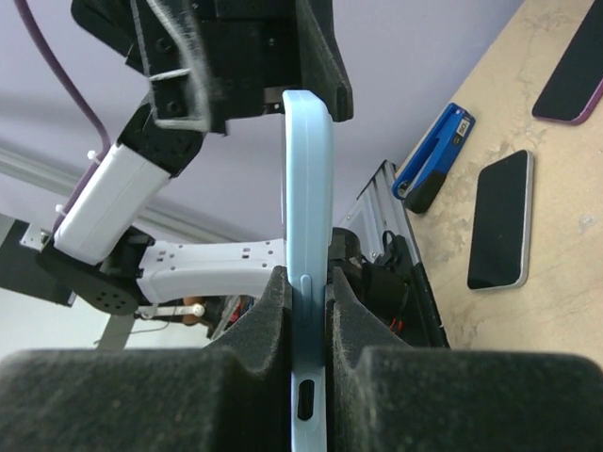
Distance from pixel (94, 143) to pixel (117, 261)? In cm, please. Round it. Number only.
Answer: 34
how much behind pixel (117, 261) is pixel (94, 143)
In cm, please. Round it. Number only.
Answer: 25
camera to pixel (465, 347) distance pls
In cm, please. Round it. Number only.
Answer: 40
Tell me the distance between the camera and pixel (268, 291). In cm, please. Round it. Number only.
Answer: 11
